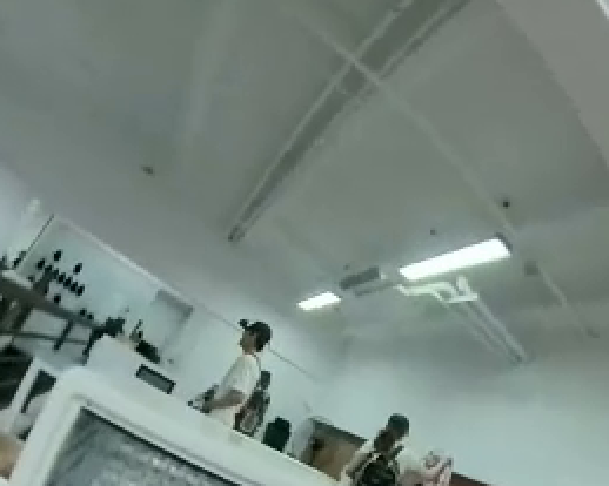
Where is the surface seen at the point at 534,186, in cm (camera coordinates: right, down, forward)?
(174.6, -54.0, 252.7)

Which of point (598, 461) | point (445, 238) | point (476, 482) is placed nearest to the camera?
point (598, 461)

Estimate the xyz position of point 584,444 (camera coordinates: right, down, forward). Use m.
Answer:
(2.392, 1.551, 2.100)

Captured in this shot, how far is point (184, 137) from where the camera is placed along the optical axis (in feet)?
15.546

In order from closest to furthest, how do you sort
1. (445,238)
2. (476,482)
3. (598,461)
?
1. (598,461)
2. (476,482)
3. (445,238)

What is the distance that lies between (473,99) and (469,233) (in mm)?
1392

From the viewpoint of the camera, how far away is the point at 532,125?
224.2 centimetres

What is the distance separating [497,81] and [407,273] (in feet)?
6.072

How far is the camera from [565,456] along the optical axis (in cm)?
216.2

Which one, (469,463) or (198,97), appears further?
(198,97)

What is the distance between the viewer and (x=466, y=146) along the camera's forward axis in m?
2.706

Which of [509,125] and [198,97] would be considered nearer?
[509,125]

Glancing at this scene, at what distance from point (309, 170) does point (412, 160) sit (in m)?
1.121

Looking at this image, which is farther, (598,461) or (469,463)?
(469,463)

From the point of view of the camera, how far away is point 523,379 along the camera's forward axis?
3.077 meters

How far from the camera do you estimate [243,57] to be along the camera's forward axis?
3295mm

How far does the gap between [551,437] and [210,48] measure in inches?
188.71

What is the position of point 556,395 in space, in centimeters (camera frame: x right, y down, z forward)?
(241.0, 131.1, 264.6)

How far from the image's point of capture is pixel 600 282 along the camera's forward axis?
2.590 metres

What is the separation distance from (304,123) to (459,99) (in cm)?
138.3

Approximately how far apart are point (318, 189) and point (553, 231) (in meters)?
2.461

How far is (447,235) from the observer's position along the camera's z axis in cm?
356.0

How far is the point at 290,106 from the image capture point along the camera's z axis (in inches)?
137.93
